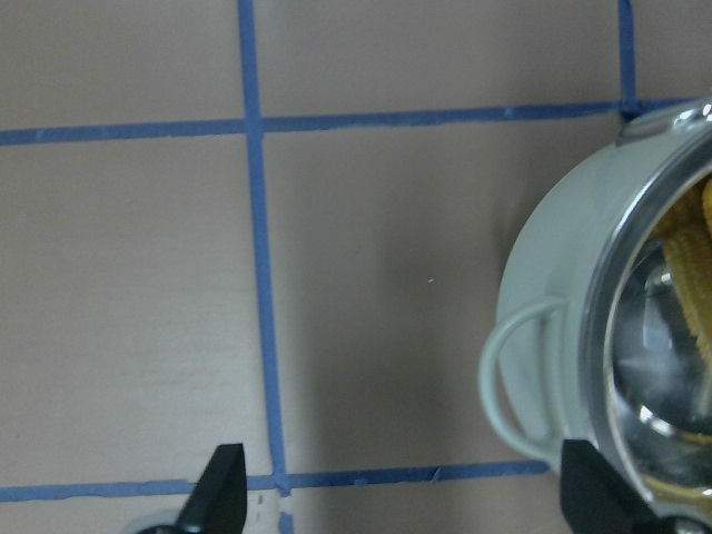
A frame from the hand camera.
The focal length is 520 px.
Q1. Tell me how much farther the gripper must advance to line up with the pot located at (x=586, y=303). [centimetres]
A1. About 5.1 cm.

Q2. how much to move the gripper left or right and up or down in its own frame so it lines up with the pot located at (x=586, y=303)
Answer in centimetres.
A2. Right 7.8 cm, then up 3.8 cm.

